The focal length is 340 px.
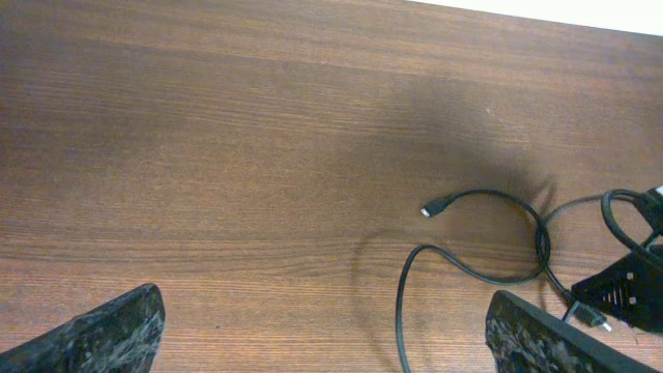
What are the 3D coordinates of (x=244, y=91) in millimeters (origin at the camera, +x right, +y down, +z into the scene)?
(-109, -119, 418)

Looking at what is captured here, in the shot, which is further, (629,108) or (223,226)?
(629,108)

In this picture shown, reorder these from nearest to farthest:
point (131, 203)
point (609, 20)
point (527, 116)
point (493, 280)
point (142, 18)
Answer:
point (131, 203), point (493, 280), point (142, 18), point (527, 116), point (609, 20)

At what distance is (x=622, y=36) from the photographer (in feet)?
1.872

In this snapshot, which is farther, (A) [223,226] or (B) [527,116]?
(B) [527,116]

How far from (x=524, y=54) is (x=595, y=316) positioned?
38.1 centimetres

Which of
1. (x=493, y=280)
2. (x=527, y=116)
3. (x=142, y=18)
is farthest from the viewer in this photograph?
(x=527, y=116)

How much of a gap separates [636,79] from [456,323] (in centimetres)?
51.4

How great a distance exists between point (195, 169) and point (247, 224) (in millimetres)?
86

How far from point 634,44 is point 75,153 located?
845 mm

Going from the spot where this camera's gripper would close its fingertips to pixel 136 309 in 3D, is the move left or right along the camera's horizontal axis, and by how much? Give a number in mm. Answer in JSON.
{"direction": "left", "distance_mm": 46}

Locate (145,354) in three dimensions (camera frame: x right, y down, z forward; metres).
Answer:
(-0.047, 0.043, 0.084)

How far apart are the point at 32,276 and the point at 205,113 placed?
0.231 m

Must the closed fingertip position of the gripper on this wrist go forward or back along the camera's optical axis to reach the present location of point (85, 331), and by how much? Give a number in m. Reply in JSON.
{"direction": "back", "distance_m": 0.030}

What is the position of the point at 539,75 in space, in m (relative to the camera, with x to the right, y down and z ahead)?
(0.315, -0.170, 0.507)

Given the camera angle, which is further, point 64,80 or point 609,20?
point 609,20

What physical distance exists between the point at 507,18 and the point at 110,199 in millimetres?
625

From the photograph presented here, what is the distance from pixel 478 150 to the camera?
43.7 centimetres

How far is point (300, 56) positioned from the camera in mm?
453

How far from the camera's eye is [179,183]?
1.187 ft

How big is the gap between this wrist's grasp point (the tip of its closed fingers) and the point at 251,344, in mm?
258

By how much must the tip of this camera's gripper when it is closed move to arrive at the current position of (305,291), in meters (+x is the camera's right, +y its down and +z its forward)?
(-0.026, 0.072, 0.243)

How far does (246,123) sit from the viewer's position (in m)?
0.401

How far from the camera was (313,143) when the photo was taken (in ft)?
1.329

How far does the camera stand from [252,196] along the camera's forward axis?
1.209 feet

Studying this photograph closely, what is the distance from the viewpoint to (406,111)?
0.444 m

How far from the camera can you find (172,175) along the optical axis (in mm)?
364
